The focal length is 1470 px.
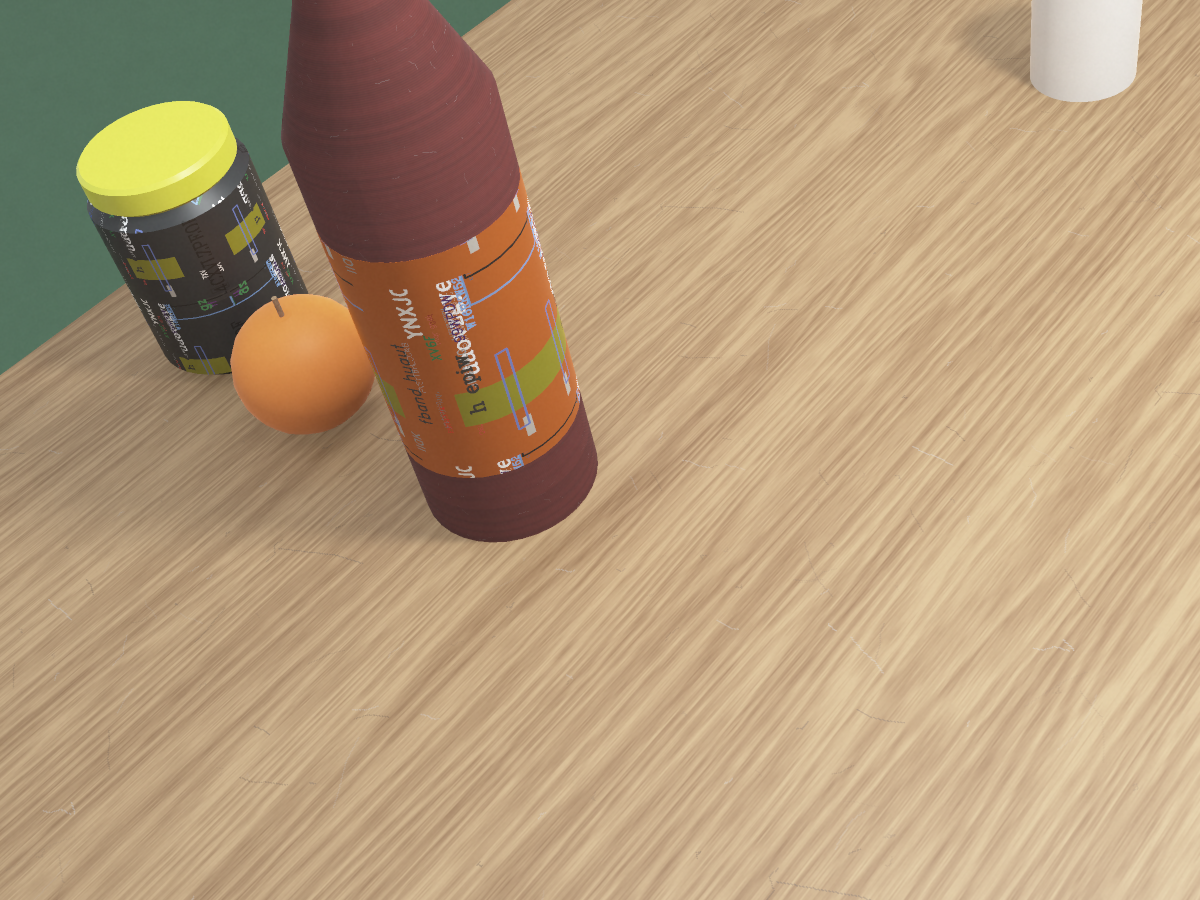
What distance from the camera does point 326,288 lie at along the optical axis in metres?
0.75

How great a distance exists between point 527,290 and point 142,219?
0.696 ft

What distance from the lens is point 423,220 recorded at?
1.607 feet

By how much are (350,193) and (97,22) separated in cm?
282.2

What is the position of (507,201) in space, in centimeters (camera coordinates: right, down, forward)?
(-3.2, -8.6, 51.0)

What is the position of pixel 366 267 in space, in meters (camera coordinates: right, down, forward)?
(-0.081, -0.063, 0.507)

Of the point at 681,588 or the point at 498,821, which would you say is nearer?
the point at 498,821

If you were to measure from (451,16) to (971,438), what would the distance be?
2350 millimetres

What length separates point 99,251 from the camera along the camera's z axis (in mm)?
2437

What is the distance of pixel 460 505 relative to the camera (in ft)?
1.95

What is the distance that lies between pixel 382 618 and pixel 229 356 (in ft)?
0.59

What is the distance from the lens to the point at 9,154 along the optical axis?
2.71 m

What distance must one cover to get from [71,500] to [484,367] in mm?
247

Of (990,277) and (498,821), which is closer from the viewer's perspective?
(498,821)

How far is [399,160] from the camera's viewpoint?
18.65 inches

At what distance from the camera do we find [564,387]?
577 millimetres

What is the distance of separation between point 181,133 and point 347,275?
0.19 meters

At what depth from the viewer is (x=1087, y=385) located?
1.991ft

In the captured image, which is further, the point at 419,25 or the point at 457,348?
the point at 457,348

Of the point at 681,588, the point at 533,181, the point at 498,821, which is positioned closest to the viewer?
the point at 498,821

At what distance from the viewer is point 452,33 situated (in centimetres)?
48.4

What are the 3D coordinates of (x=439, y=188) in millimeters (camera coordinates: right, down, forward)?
(-53, -86, 484)

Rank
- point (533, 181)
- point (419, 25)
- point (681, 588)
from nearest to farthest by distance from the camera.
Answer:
point (419, 25), point (681, 588), point (533, 181)
